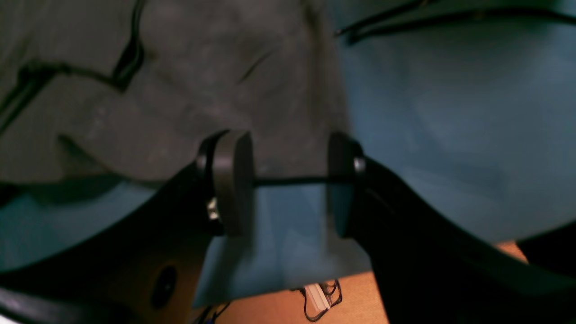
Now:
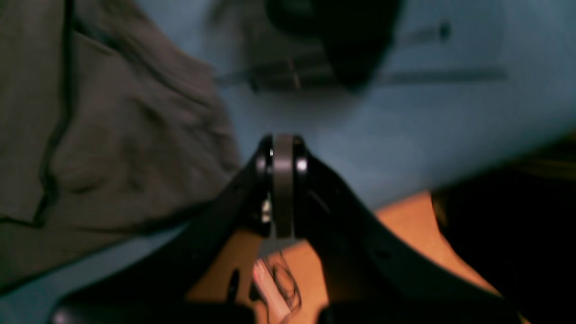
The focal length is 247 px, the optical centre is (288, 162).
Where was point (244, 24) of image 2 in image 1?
out of view
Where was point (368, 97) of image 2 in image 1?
[570, 47]
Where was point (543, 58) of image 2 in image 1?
out of view
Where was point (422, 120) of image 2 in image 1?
out of view
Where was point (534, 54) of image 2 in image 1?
out of view
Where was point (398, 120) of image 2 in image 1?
out of view
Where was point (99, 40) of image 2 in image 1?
out of view
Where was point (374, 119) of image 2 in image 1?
out of view
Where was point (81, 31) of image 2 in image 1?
out of view
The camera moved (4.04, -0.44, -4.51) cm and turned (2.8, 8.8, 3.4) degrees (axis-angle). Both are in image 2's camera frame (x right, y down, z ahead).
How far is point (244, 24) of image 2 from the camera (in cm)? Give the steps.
Match in image 1: out of view, so can't triangulate
Estimated depth ≈ 16.2 cm
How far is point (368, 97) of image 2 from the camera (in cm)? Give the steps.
Match in image 1: (570, 47)
Lens distortion: too large to triangulate
Estimated depth ≈ 15.5 cm
